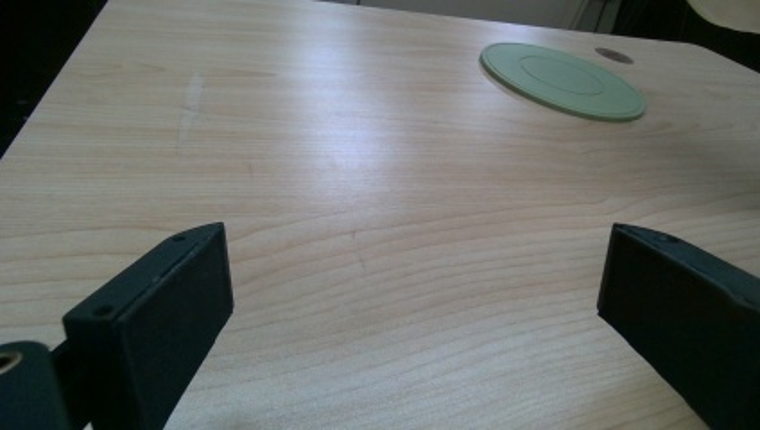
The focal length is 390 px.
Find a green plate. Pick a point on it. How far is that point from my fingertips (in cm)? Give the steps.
Where the fingertips would meet: pixel (413, 240), depth ≈ 11.4 cm
Green plate: pixel (563, 81), depth ≈ 36.6 cm
Ahead = object depth − fingertip depth = 36.6 − 11.4 = 25.2 cm
Right of the fingertips ≈ 16.4 cm
Down from the fingertips ≈ -13.4 cm
Total distance = √(ahead² + right² + down²) = √(25.2² + 16.4² + (-13.4)²) = 32.9 cm
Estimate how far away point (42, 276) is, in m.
0.14
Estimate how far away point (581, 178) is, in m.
0.25
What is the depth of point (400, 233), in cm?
18.5
